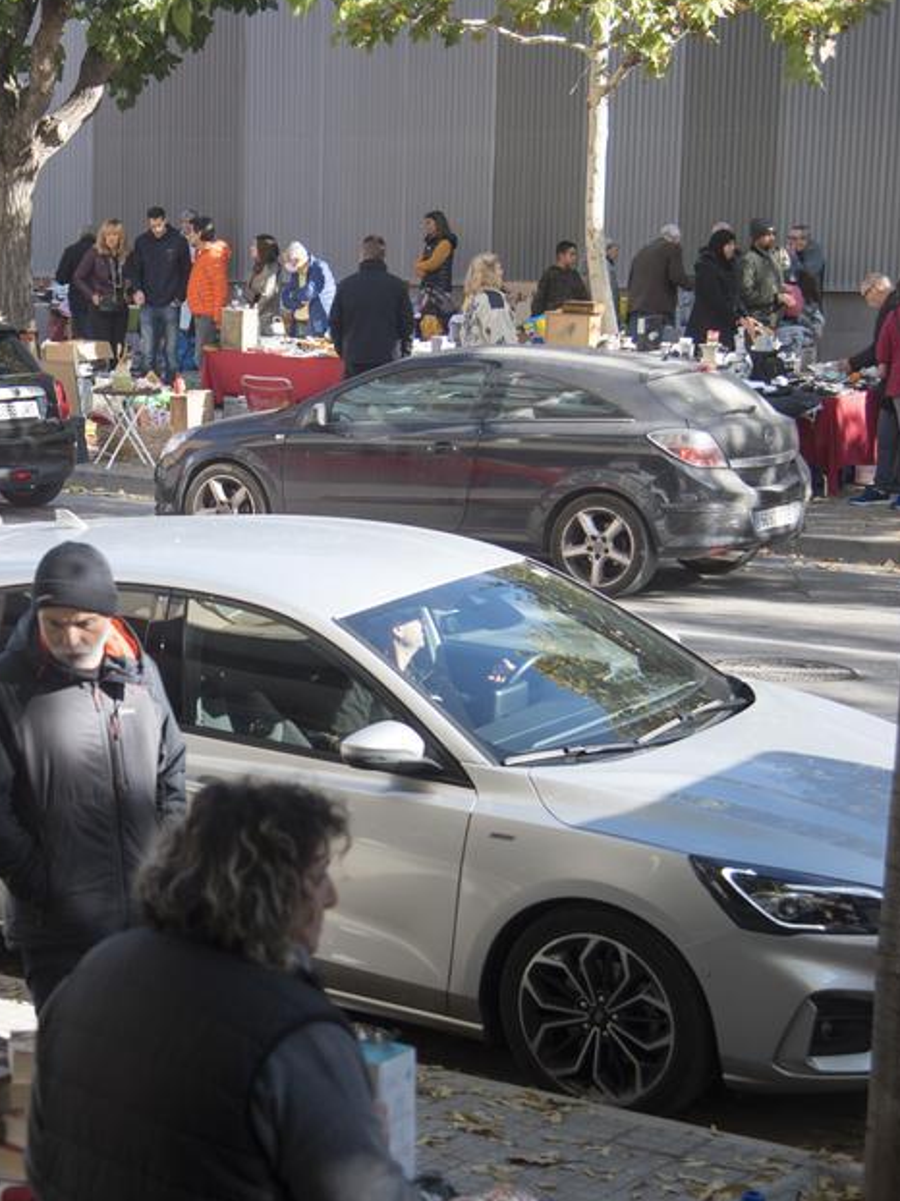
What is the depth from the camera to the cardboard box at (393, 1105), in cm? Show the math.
Edge pixels: (373, 1032), (414, 1176)
Physical size across the line of sight: about 26.3 cm
Size in pixels = sqrt((414 - 373)^2 + (1176 - 1032)^2) = 150 px
Focal length: about 2340 px
Depth = focal length * physical size / size in pixels = 2340 * 26.3 / 150 = 410.3 cm
